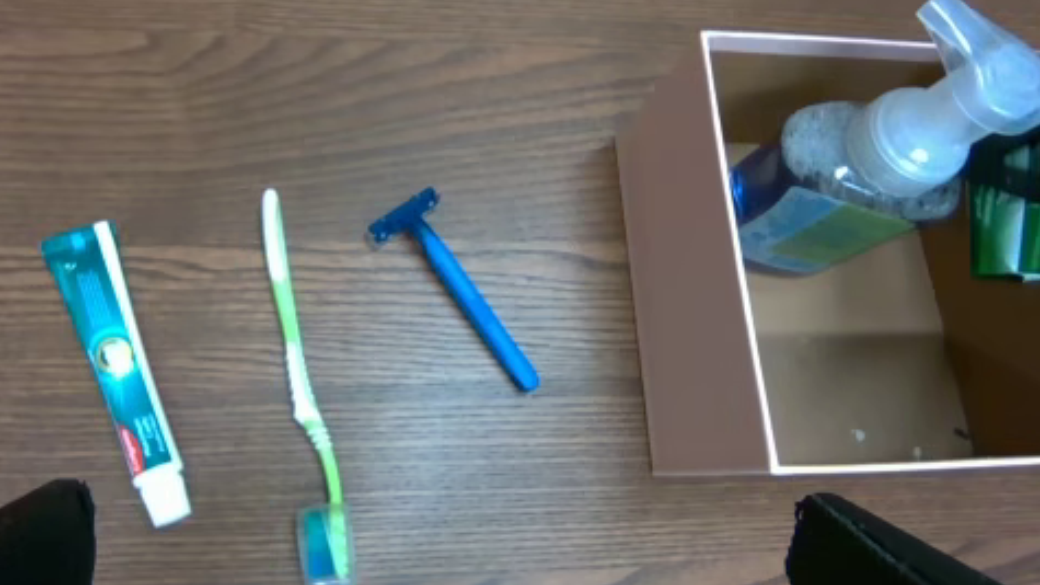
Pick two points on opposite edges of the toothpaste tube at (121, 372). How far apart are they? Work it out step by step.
Real size ≈ 14.5 cm
Edges: (74, 230), (171, 523)
Size in pixels = √((171 - 74)² + (523 - 230)²) = 309 px
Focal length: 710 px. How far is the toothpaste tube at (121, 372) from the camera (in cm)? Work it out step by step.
Depth = focal length · real size / size in pixels = 710 · 14.5 / 309 = 33.3 cm
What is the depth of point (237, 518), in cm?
31.9
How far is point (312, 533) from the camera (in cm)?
31.4
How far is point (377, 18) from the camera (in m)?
0.406
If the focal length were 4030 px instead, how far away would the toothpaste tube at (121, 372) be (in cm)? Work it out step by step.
Depth = focal length · real size / size in pixels = 4030 · 14.5 / 309 = 189.1 cm
